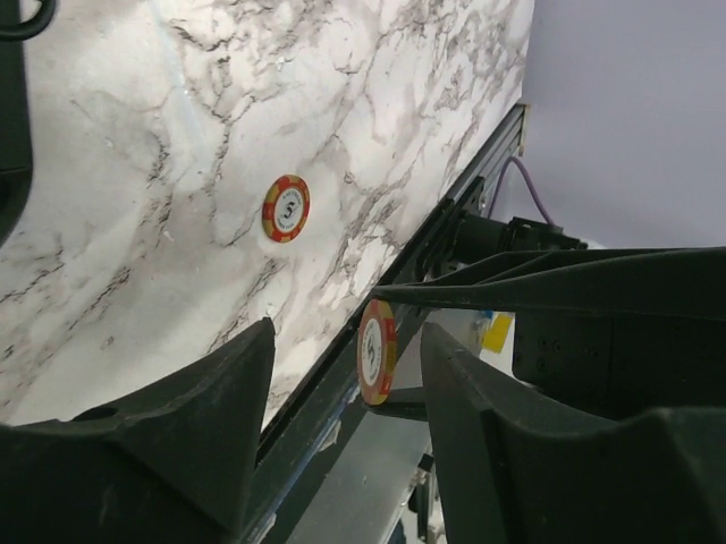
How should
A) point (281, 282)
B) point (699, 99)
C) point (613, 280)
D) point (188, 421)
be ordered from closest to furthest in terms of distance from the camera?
point (188, 421) → point (613, 280) → point (281, 282) → point (699, 99)

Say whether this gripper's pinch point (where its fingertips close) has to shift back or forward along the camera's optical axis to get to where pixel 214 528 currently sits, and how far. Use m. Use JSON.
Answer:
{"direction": "back", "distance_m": 0.056}

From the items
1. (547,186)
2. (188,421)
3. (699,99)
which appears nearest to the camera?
(188,421)

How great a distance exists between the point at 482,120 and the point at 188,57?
1.456 ft

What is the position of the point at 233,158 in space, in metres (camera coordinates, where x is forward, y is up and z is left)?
(0.213, 0.057, 0.064)

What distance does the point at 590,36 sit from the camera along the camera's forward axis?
60.7 cm

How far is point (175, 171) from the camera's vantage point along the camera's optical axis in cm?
18.7

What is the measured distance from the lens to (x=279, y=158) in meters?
0.242

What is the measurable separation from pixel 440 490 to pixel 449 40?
38.7 cm

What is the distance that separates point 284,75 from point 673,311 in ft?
0.654

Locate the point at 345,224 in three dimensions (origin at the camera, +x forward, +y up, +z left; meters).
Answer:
(0.328, 0.039, 0.015)

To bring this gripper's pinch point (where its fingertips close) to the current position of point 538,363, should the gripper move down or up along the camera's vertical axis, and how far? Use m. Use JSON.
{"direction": "down", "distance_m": 0.020}

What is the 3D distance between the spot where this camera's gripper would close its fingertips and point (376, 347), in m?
0.019

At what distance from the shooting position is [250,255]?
0.804 feet

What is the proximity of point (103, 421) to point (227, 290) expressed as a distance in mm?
171

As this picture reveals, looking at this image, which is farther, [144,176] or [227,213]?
[227,213]

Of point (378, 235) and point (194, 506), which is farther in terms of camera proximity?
point (378, 235)

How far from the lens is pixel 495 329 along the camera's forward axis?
1.020m

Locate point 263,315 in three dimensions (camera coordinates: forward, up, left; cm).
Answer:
(27.2, -2.3, 6.3)

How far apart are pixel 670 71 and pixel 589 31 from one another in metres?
0.121

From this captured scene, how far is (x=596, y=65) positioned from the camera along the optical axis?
2.056 ft

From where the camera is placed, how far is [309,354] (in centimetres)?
33.7

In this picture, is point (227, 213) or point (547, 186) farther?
point (547, 186)

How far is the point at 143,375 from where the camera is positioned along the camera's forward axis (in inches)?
8.04

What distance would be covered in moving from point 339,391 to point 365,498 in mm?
253

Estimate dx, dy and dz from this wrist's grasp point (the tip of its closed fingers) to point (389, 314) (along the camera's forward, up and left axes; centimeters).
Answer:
(1.3, 0.5, -1.5)

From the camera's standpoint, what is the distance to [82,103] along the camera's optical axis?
147 millimetres
